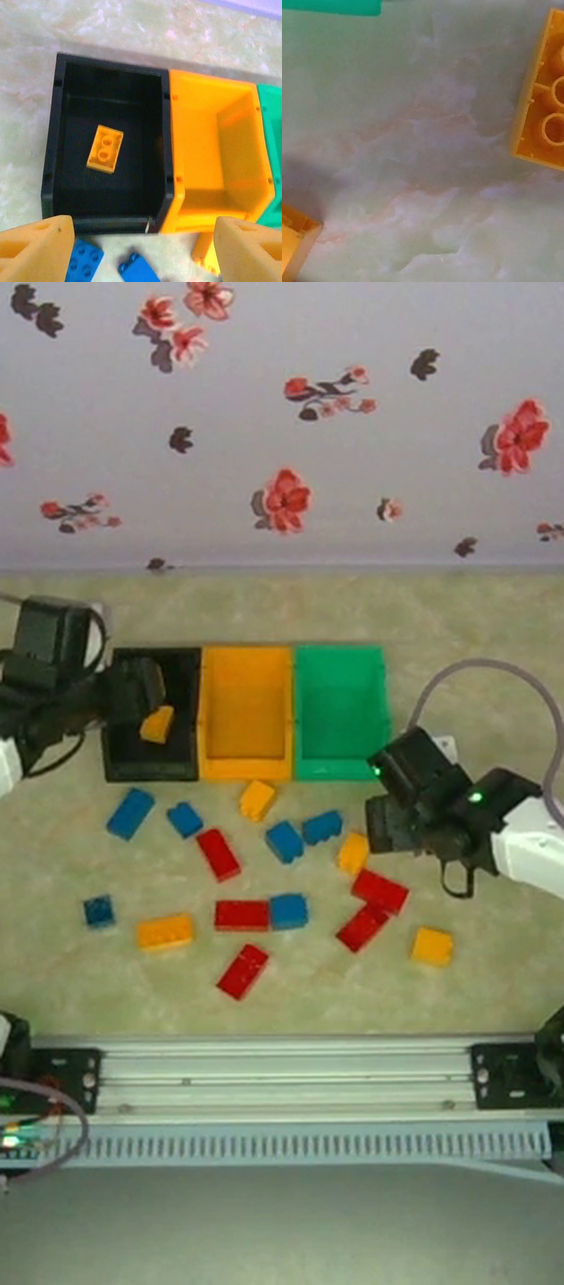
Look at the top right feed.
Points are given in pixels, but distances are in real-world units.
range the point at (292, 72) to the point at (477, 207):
10.5 centimetres
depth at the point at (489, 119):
18.8 centimetres
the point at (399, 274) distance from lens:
18.3 centimetres
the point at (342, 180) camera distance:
18.6 centimetres
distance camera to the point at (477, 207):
18.5 centimetres
